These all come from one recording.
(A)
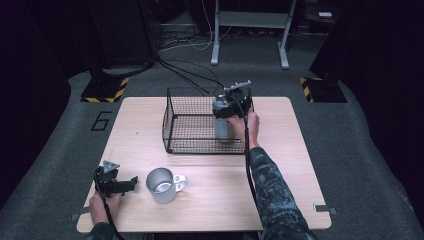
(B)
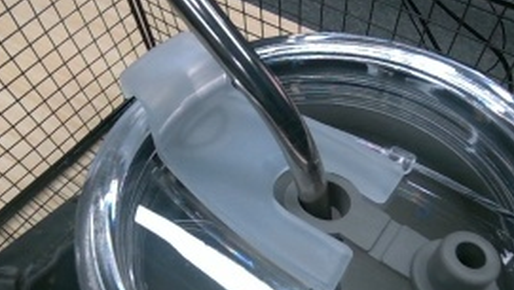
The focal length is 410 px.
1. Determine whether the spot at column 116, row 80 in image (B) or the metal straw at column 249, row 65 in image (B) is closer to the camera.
the metal straw at column 249, row 65 in image (B)
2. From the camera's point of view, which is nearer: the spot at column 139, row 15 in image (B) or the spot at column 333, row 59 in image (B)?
the spot at column 333, row 59 in image (B)
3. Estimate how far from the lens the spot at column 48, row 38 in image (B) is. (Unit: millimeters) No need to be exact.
403 mm
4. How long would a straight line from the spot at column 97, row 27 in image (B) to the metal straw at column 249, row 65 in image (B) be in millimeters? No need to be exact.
385 mm
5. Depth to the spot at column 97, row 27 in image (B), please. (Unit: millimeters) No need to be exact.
409 mm
